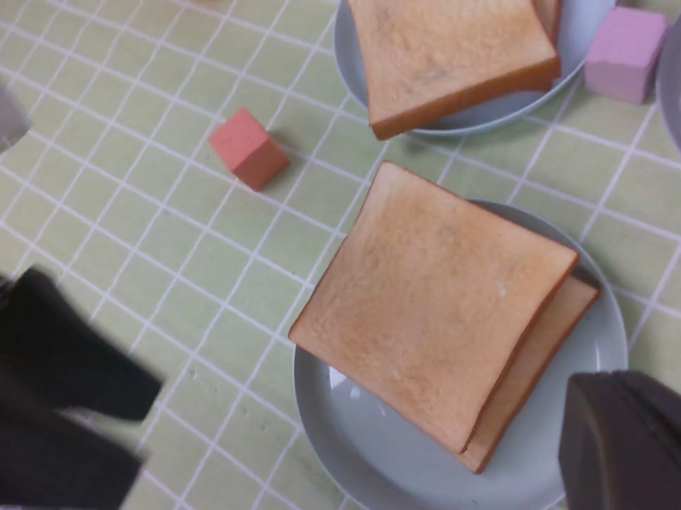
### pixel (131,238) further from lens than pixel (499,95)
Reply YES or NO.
YES

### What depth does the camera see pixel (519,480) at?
336 mm

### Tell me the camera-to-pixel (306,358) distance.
392 mm

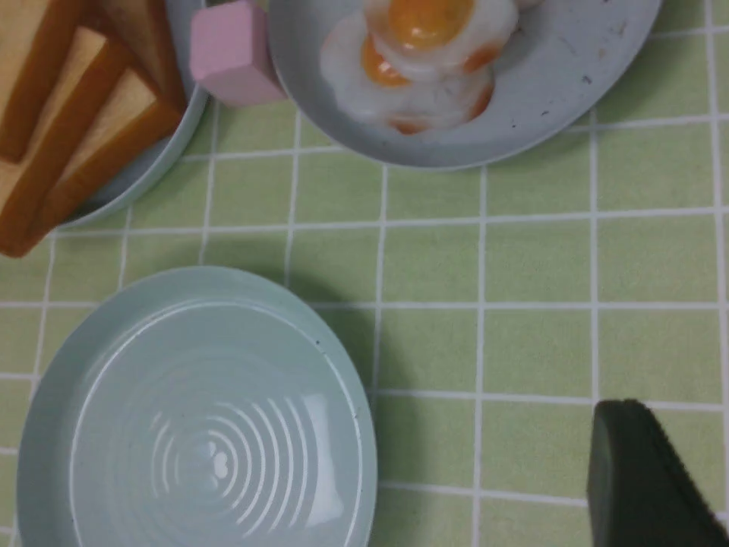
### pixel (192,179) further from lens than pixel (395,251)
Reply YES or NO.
YES

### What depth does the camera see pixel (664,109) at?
283 mm

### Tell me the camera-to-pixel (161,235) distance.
368 mm

